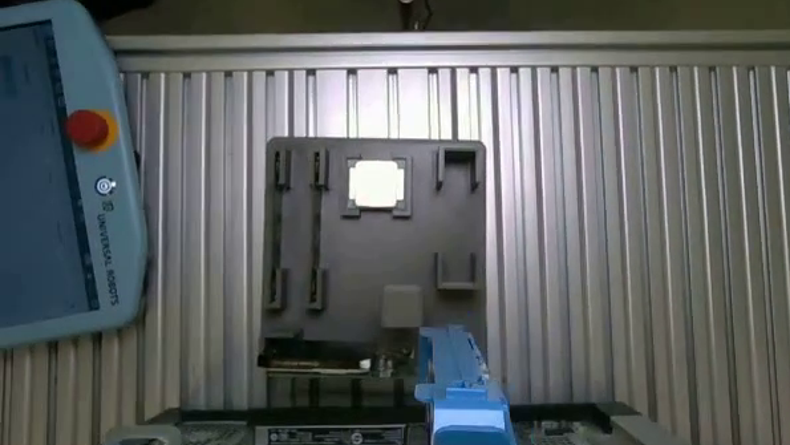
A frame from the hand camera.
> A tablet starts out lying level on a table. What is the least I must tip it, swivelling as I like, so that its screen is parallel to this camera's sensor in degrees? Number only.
6
